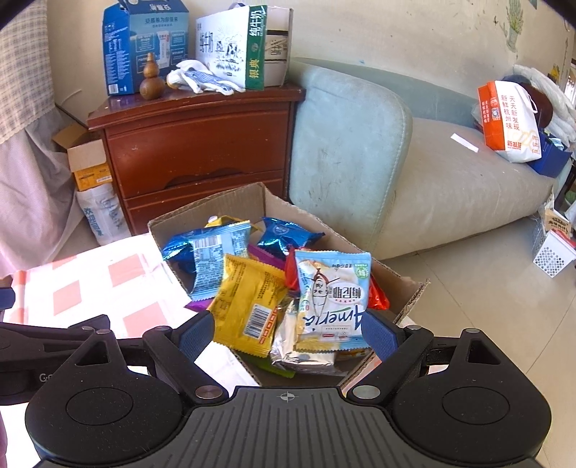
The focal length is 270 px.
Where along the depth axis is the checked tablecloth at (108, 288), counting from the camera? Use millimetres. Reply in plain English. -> From the lens, the checked tablecloth at (108, 288) is about 322 millimetres away.
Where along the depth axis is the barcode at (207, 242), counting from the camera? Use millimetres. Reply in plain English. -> From the lens, the barcode at (207, 242) is about 265 millimetres away.
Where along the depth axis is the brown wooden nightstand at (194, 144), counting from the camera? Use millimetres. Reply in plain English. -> From the lens, the brown wooden nightstand at (194, 144) is about 551 millimetres away.
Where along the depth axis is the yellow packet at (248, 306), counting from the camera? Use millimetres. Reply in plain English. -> From the lens, the yellow packet at (248, 306) is about 222 millimetres away.
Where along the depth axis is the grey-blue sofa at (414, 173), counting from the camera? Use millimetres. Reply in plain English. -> From the lens, the grey-blue sofa at (414, 173) is about 526 millimetres away.
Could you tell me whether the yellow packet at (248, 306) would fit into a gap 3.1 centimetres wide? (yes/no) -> no
